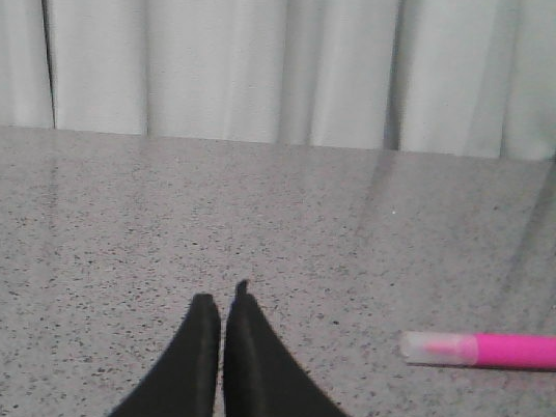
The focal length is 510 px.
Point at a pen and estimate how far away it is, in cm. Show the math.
Pixel: (423, 348)
Endpoints: (477, 365), (479, 333)
Size in pixels = √((479 − 477)² + (365 − 333)²) = 32 px
Real size ≈ 1.6 cm
Distance from the camera = focal length × real size ÷ size in pixels = 510 × 1.6 ÷ 32 = 25.5 cm
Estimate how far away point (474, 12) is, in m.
0.582
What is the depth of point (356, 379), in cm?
24.7
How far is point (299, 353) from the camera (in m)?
0.261
